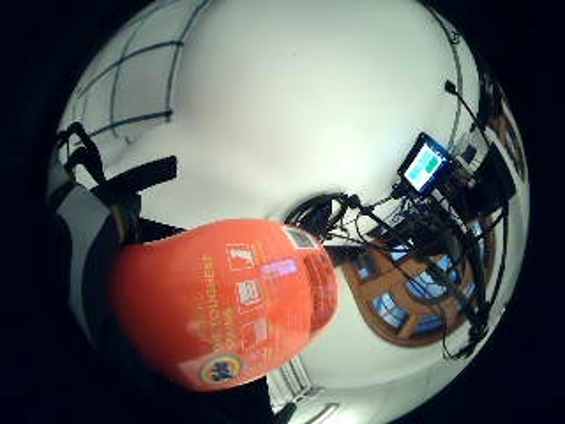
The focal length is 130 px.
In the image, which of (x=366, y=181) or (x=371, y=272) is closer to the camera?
(x=366, y=181)

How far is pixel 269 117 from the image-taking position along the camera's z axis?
111 mm

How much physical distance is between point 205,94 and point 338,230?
536mm

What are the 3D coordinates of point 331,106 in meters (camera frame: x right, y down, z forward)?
(0.048, -0.105, 0.119)

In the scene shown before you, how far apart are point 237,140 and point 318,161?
4.32 inches

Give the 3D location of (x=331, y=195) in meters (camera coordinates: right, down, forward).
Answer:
(0.084, -0.017, 0.245)

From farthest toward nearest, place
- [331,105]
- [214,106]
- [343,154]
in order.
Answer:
1. [343,154]
2. [331,105]
3. [214,106]

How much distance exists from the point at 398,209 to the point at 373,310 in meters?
1.72

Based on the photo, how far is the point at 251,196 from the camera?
0.612ft

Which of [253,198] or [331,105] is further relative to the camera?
[253,198]

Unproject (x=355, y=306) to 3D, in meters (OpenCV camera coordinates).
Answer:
(0.917, 1.363, 1.354)

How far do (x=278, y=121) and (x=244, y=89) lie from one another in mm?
44

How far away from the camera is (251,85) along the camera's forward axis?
0.08 metres

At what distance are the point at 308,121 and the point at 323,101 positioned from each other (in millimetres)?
27

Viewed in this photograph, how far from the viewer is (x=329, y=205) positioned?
0.26 meters

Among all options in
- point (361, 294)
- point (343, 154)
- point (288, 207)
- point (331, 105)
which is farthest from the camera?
point (361, 294)

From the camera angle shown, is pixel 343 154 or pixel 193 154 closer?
pixel 193 154

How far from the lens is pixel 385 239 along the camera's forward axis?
43.26 inches

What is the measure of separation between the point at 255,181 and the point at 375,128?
19.0 cm

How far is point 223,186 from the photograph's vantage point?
0.505 feet

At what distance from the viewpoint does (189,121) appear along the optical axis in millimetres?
85

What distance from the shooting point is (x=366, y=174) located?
24.3cm

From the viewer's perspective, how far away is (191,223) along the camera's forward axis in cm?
18.3
